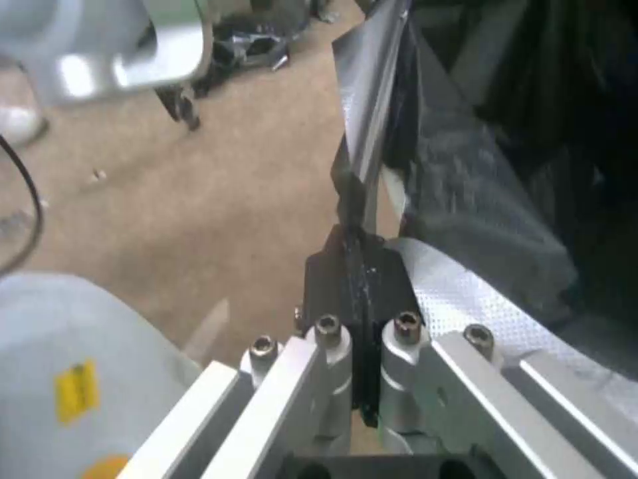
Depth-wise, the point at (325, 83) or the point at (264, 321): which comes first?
the point at (264, 321)
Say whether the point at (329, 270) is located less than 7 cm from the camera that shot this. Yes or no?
no
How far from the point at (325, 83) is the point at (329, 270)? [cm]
~79.0 cm
